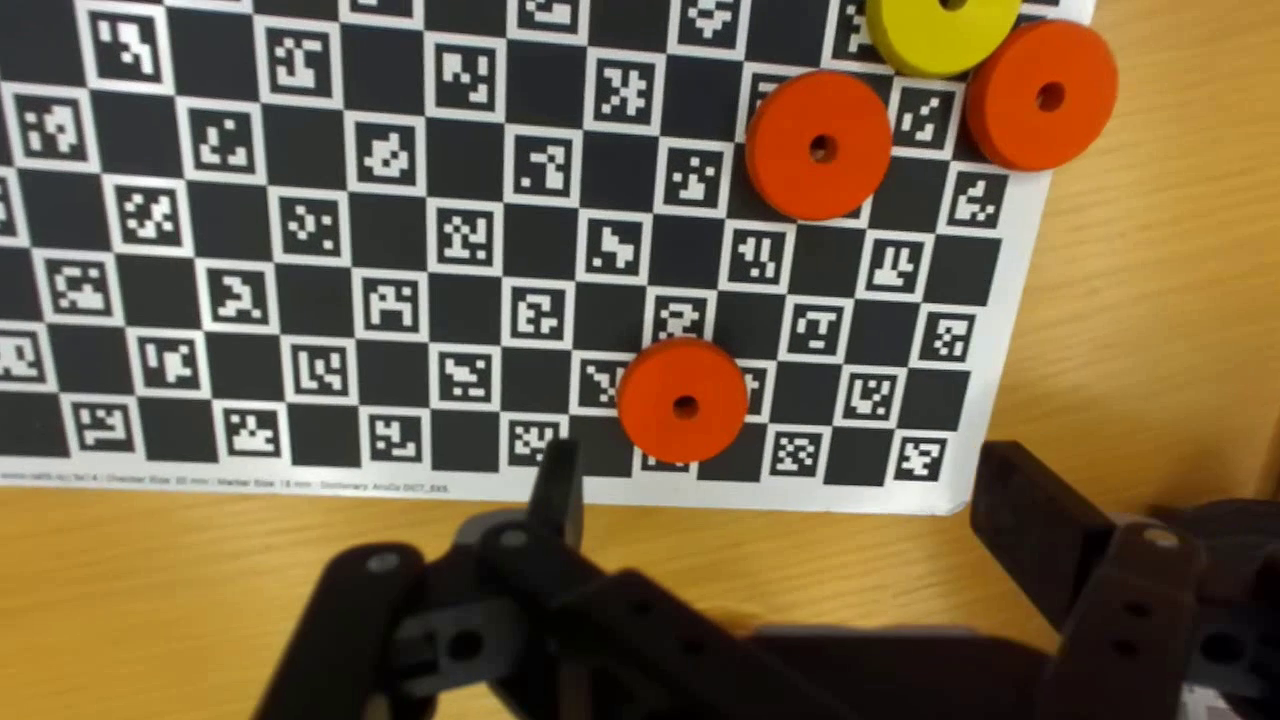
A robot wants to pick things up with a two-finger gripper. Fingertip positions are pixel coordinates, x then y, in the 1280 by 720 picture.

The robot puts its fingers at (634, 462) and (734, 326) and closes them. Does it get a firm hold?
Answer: Yes

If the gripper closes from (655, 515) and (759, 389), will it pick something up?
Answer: No

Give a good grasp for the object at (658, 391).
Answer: [[582, 425], [777, 361]]

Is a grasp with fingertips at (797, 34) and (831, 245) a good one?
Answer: Yes

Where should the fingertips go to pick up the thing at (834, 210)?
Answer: [[787, 253], [835, 29]]

